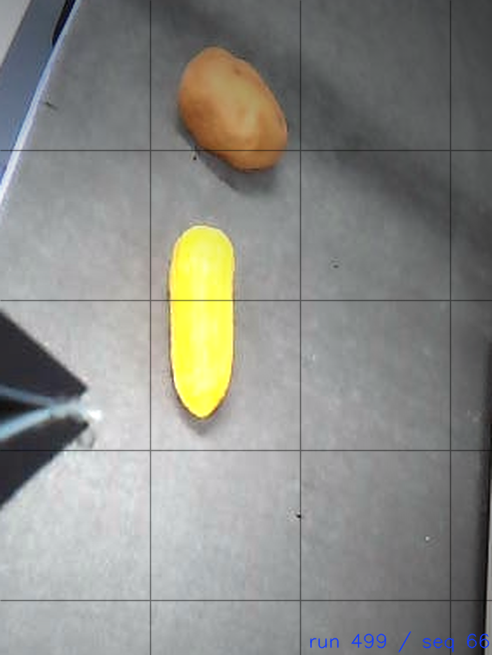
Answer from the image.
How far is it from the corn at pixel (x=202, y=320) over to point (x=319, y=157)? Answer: 24.0cm
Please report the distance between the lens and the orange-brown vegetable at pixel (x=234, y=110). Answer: 57.5cm
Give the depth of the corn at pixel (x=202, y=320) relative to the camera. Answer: 50.3cm
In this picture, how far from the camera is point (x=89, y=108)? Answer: 57.2cm
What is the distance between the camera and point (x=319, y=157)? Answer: 67.9cm
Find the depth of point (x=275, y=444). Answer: 54.0cm
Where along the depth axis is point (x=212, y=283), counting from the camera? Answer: 51.4cm
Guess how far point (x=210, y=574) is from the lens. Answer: 47.4cm
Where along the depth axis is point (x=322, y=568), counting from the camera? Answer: 51.7cm
